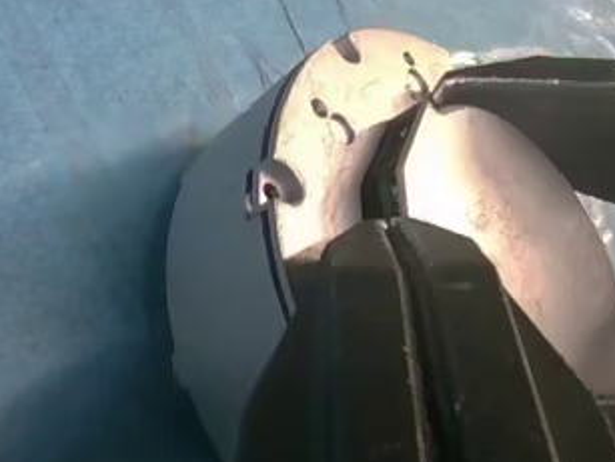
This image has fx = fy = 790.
I want to know how far pixel (613, 285) is from the camera. I need it in m.
0.139 metres.
I want to know how far pixel (61, 443) is from the camera. I need it in m.
0.106 metres.
I want to know how far pixel (7, 231) is from the camera. I need it in m.
0.114 metres.
I want to know how far pixel (591, 453) is from the camera. I need it in m.
0.062 metres.
I want to know how far pixel (481, 319) is from the camera. I need it in m.
0.074 metres.
I want to know how far pixel (519, 455) is from the camera. I need it in m.
0.061 metres.
